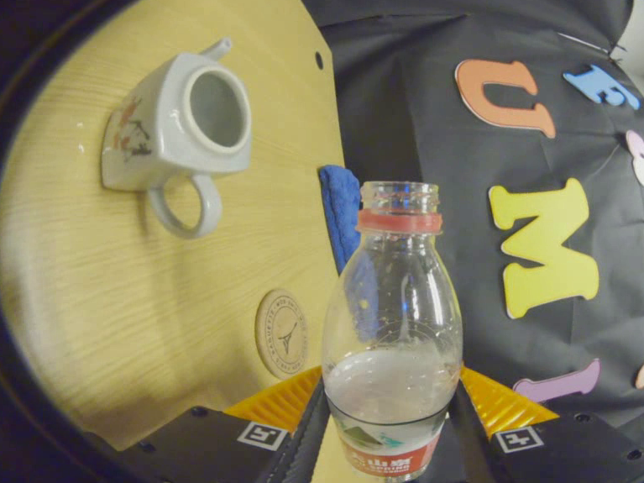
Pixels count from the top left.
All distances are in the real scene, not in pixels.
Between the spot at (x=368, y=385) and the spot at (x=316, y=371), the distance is 4 cm.
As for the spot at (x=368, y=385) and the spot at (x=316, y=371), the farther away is the spot at (x=316, y=371).
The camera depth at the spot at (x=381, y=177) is 65 cm.
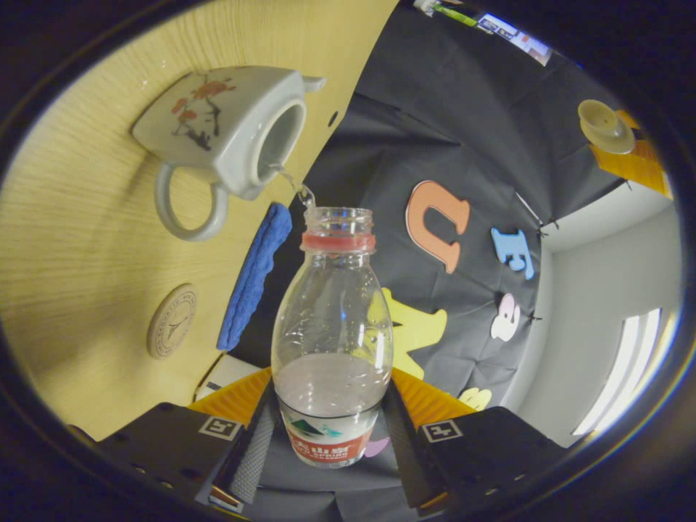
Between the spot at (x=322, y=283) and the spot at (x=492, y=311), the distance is 106 cm.
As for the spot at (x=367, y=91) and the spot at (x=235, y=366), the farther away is the spot at (x=367, y=91).
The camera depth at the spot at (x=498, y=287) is 92 cm.
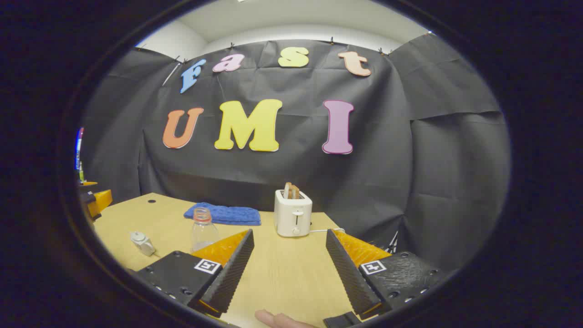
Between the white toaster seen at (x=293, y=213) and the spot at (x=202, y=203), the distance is 52 cm.
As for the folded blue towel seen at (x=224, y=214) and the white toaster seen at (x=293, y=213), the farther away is the folded blue towel.
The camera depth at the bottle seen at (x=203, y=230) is 18 cm.
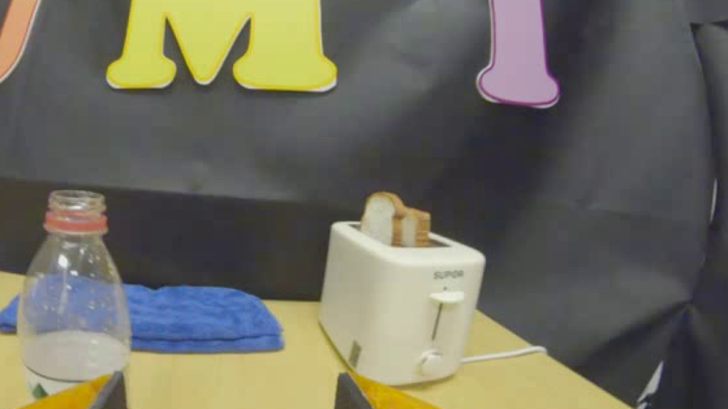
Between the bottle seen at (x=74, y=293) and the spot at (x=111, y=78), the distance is 54 cm.
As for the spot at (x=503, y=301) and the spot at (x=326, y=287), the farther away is the spot at (x=503, y=301).
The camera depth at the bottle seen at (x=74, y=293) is 16 cm.
